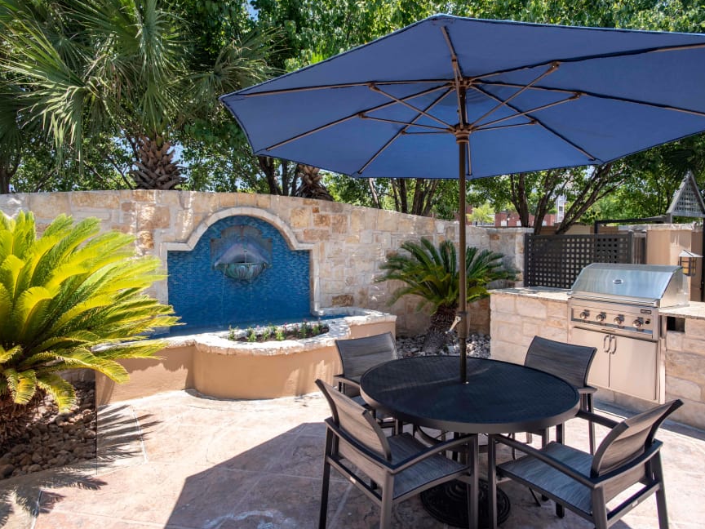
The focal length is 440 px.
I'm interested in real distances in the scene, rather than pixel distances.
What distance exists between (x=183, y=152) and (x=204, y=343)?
7862mm

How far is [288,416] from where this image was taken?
4.31 meters

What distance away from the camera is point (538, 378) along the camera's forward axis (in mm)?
2906

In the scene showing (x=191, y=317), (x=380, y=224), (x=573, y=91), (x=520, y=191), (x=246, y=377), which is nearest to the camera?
(x=573, y=91)

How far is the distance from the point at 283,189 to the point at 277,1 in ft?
13.5

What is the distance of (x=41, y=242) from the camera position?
3300 millimetres

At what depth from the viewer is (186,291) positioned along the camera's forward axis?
5.80m

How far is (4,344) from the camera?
3420mm

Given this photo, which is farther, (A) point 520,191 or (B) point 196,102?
(A) point 520,191

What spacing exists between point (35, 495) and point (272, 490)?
1564mm

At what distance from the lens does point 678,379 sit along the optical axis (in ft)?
12.8

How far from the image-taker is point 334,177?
43.3 feet

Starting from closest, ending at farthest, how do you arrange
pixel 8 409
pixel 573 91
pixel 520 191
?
pixel 573 91 < pixel 8 409 < pixel 520 191

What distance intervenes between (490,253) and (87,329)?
5594 mm

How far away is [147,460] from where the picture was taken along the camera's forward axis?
11.5ft

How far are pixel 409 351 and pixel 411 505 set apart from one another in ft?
12.8

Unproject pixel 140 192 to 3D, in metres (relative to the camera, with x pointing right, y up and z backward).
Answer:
(-2.58, 0.88, -5.48)

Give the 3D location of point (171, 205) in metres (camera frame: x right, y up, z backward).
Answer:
(-2.27, 0.74, -5.66)

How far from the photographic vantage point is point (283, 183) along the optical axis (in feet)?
35.2

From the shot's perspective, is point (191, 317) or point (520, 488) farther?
point (191, 317)

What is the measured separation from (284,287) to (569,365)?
423 cm

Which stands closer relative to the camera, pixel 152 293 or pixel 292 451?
pixel 292 451

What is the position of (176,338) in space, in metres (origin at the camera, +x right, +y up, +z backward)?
(-1.97, -0.83, -5.04)
